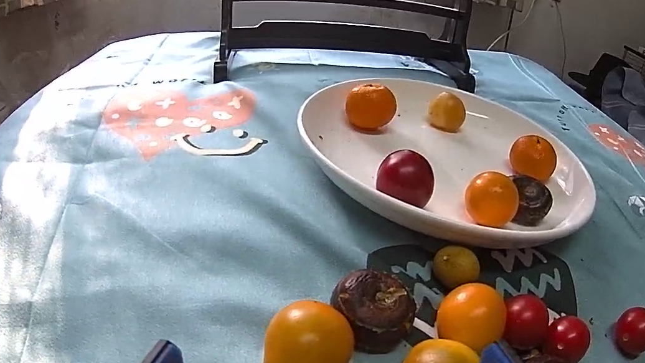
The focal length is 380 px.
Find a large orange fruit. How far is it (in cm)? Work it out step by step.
Pixel: (309, 346)
Endpoints: (263, 348), (354, 348)
Apparent size = 354 - 263 = 91 px
True size ≈ 3.9 cm
Depth = focal length * true size / apparent size = 380 * 3.9 / 91 = 16.3 cm
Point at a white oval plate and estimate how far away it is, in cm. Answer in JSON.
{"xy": [330, 139], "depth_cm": 31.7}
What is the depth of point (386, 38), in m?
0.50
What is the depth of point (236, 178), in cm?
27.0
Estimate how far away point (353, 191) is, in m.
0.23
